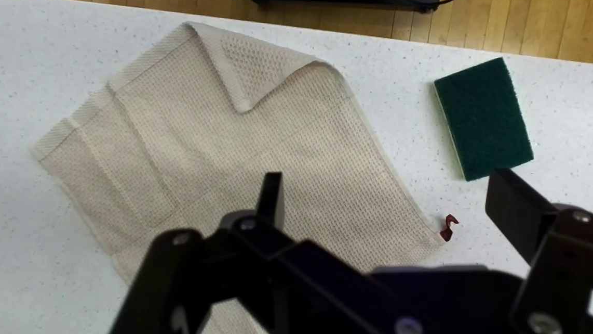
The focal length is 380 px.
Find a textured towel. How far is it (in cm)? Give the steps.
Pixel: (226, 108)
Opposite edges: (119, 273), (355, 103)
Apparent span = √((355 − 119)² + (273 − 103)²) = 291 px
Physical span ≈ 33.1 cm
Depth = focal length × physical span ÷ apparent span = 380 × 33.1 ÷ 291 = 43.2 cm
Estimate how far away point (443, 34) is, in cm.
119.9
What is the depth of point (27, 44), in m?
0.41
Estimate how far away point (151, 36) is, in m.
0.40
